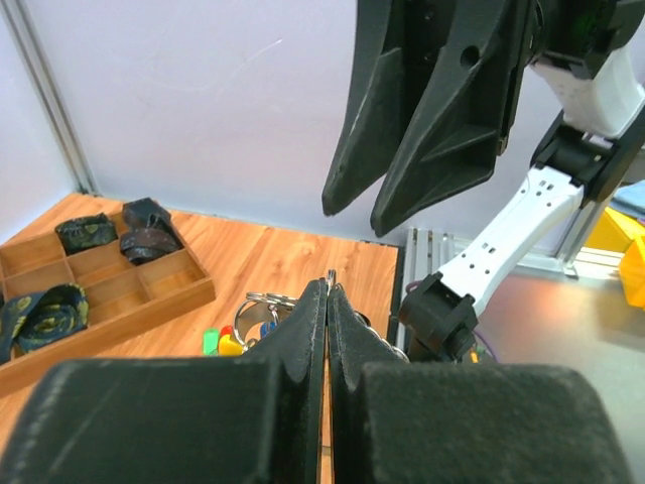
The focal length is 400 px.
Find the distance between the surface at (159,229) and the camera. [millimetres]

642 mm

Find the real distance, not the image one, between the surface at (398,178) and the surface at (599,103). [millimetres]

317 mm

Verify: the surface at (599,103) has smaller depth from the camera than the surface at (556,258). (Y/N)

Y

